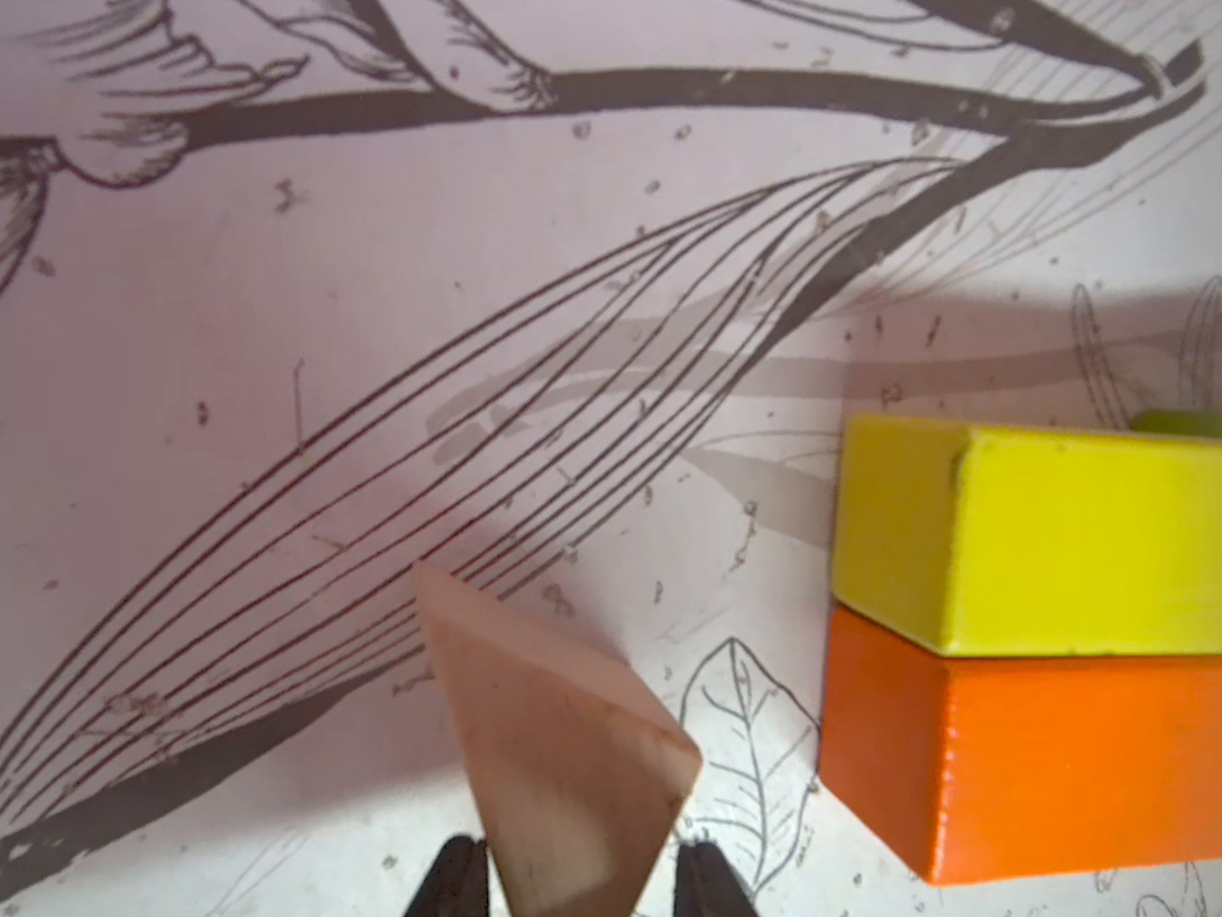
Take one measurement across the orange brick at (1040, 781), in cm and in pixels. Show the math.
Actual size: about 3.0 cm
Opposite edges: (1030, 875), (1055, 657)
Size in pixels = sqrt((1055 - 1030)^2 + (875 - 657)^2) = 219 px
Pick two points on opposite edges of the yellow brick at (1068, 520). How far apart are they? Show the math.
Actual size: about 2.9 cm
Opposite edges: (1059, 654), (1075, 433)
Size in pixels = sqrt((1075 - 1059)^2 + (654 - 433)^2) = 222 px
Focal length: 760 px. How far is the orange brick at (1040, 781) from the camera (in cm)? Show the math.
Depth = focal length * actual size / size in pixels = 760 * 3.0 / 219 = 10.4 cm
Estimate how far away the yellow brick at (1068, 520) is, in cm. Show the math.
Depth = focal length * actual size / size in pixels = 760 * 2.9 / 222 = 9.9 cm
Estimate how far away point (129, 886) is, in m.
0.110
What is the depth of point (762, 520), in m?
0.127
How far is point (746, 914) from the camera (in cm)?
7.8
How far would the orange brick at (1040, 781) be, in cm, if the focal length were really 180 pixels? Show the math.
Depth = focal length * actual size / size in pixels = 180 * 3.0 / 219 = 2.5 cm
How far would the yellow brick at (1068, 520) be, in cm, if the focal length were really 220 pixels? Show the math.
Depth = focal length * actual size / size in pixels = 220 * 2.9 / 222 = 2.9 cm
